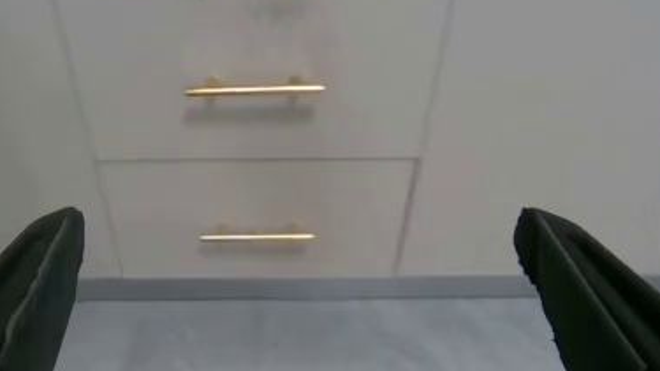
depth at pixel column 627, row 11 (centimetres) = 65.3
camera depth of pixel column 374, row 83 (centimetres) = 66.3
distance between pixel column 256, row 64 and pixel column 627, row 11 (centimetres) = 38.8
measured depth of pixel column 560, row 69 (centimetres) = 68.6
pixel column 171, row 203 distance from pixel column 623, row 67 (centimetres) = 54.9
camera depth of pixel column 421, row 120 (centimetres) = 70.1
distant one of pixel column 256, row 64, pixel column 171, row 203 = pixel column 171, row 203
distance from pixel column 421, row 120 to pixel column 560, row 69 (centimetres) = 15.7
